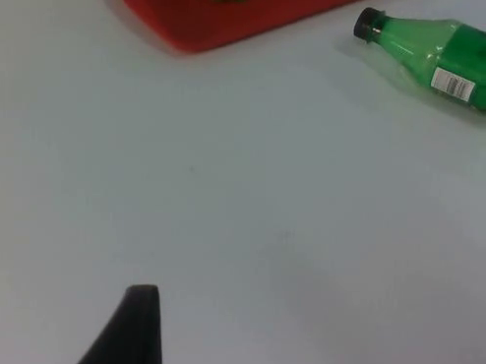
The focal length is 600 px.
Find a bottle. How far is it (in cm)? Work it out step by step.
Position in the image: (441, 51)
Endpoints: (415, 79), (439, 20)
Size in pixels = √((439 - 415)² + (79 - 20)²) = 64 px
Real size ≈ 5.4 cm
Depth = focal length × real size / size in pixels = 600 × 5.4 / 64 = 50.6 cm
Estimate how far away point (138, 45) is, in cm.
61.8
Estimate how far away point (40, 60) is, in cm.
61.0
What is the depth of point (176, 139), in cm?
53.2
